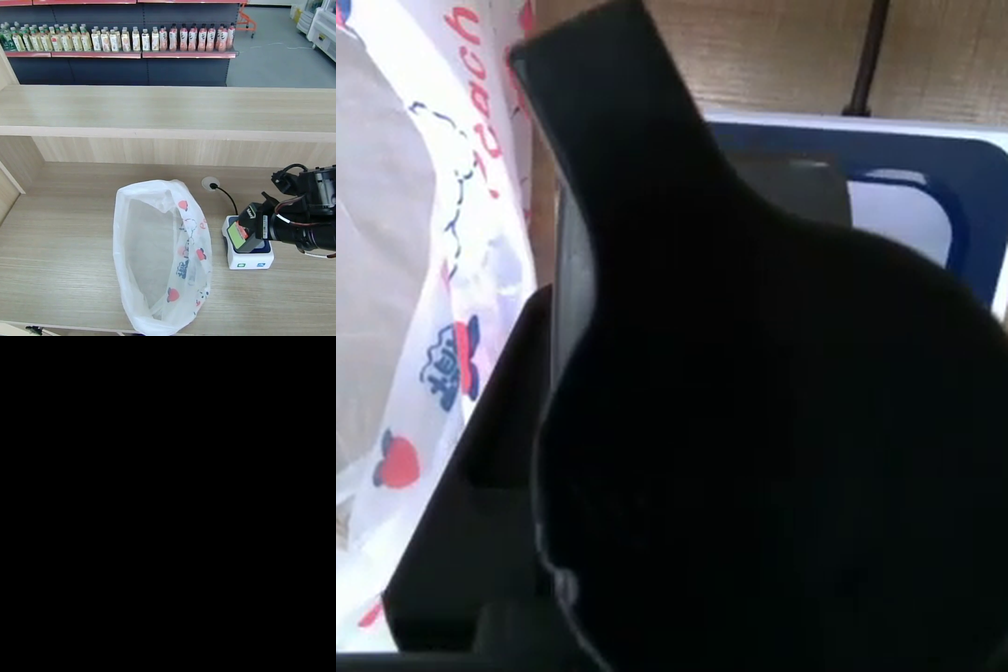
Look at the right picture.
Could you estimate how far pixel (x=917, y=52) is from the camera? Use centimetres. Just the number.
19.9
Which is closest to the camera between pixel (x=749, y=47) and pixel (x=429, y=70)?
pixel (x=429, y=70)
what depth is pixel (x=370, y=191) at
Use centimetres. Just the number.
27.2
